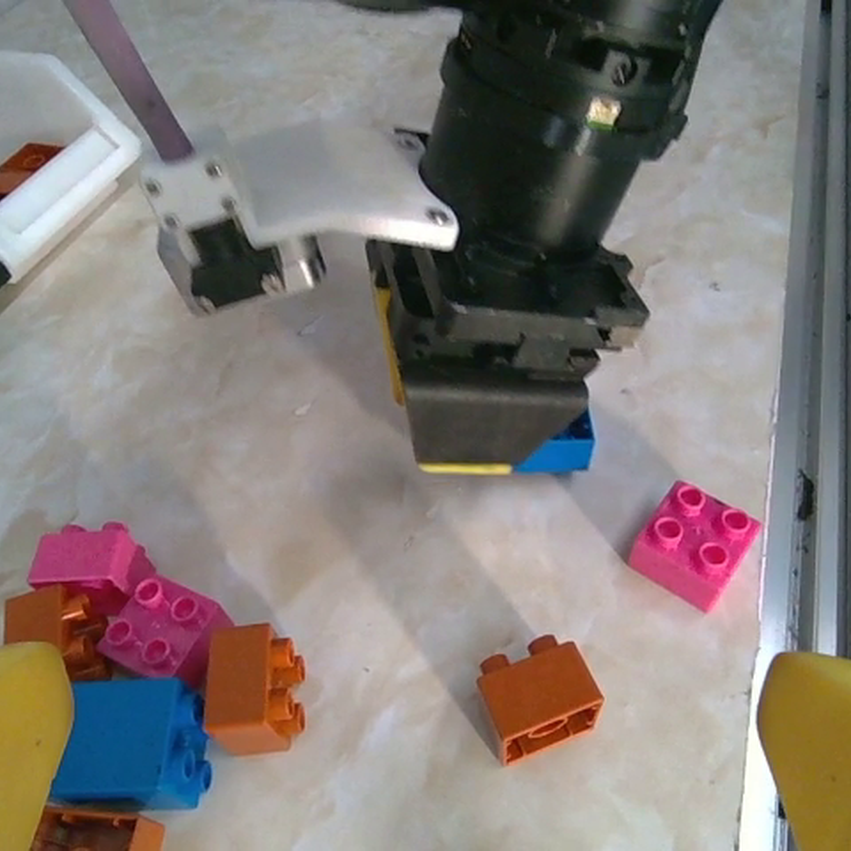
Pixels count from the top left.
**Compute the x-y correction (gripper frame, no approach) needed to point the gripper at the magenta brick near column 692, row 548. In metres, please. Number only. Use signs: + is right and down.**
+0.094, +0.066

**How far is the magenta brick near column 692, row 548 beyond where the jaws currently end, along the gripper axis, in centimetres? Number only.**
12.4

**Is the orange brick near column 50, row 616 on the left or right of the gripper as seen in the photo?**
left

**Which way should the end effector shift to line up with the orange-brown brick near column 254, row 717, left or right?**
left

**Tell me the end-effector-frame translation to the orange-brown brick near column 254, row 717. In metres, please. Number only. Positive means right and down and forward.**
-0.046, +0.092, +0.076

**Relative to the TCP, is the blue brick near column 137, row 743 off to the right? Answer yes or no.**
No.

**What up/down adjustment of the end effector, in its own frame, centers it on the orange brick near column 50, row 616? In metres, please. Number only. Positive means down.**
+0.084

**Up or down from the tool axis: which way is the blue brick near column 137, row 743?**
down

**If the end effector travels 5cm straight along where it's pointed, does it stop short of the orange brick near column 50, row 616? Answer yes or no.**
Yes.

